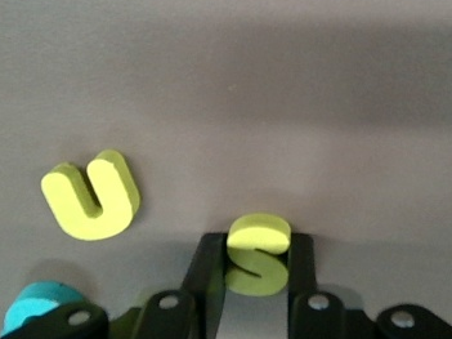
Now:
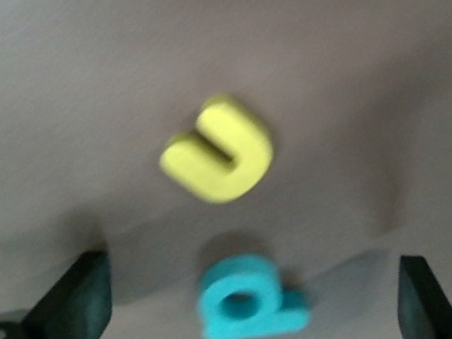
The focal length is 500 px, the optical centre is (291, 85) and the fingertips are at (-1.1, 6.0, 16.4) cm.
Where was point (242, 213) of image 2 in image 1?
[88, 253]
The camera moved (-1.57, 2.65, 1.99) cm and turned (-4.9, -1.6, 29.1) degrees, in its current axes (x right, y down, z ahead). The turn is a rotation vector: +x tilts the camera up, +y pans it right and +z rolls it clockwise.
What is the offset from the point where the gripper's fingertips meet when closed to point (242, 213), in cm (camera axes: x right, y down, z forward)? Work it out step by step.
Match in image 1: (88, 253)
Lens distortion: small
With the camera's turn undone = (88, 253) rotated by (4.9, 1.6, -29.1) degrees = (202, 277)
Shift in y = 277 − 213 = 64 px
Pixels from centre = 277 − 85 = 192 px
Depth = (focal length × move down − pixels from centre × move ahead) / shift = (500 × 2.65 − 192 × 1.99) / 64 = (1325 − 382.08) / 64 = 942.92 / 64 = 14.7 cm
Right of the camera = (x − centre x) × depth / focal length = (242 − 291) × 14.7 / 500 = -1.4 cm
Down from the camera = (y − centre y) × depth / focal length = (213 − 85) × 14.7 / 500 = 3.8 cm
Offset = (right, down, depth) − fingertips = (-1.4, 3.8, 14.7) − (-1.1, 6.0, 16.4) = (-0.3, -2.2, -1.7) cm
Between the fingers? no
